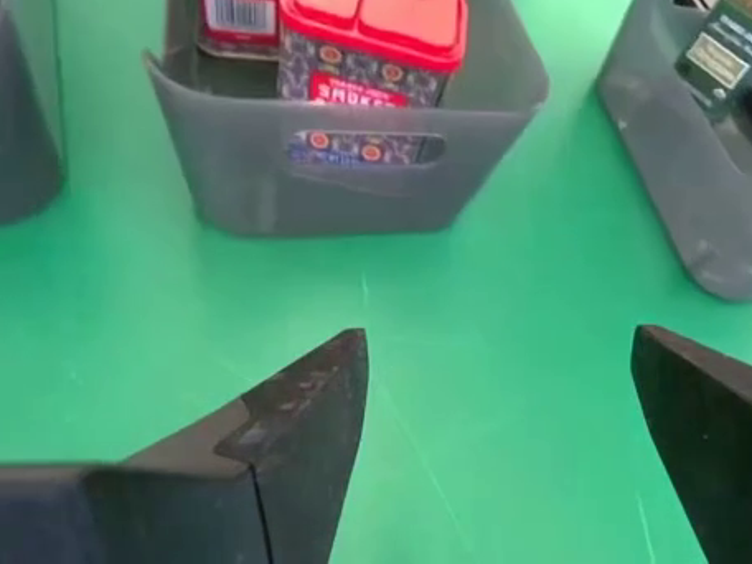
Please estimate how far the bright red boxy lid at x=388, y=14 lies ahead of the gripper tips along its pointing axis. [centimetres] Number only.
12.7
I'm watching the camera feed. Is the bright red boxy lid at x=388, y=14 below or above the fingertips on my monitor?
Above
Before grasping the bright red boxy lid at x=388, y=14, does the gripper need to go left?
Yes
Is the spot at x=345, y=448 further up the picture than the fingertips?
No
